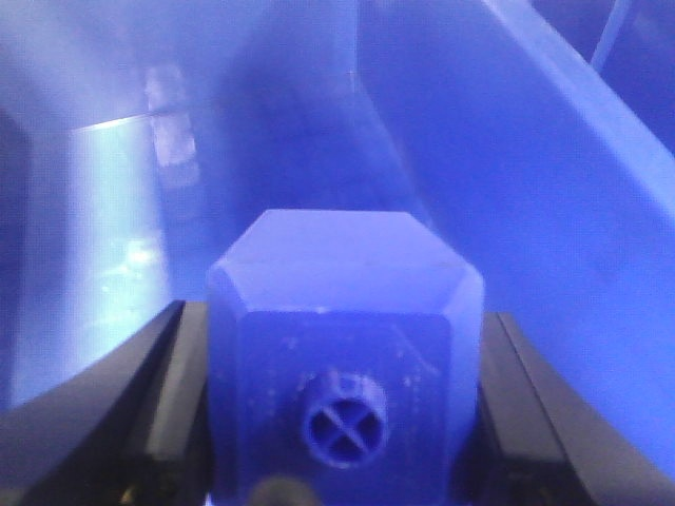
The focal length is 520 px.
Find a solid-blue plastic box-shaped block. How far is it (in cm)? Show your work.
Location: (345, 311)
Edge pixels: (210, 356), (478, 359)
Size in pixels = sqrt((478 - 210)**2 + (359 - 356)**2) = 268 px
Physical size ~ 4.2 cm
Depth = focal length * physical size / size in pixels = 520 * 4.2 / 268 = 8.1 cm
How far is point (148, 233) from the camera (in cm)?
37.5
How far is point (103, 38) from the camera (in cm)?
38.2
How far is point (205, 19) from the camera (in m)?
0.394
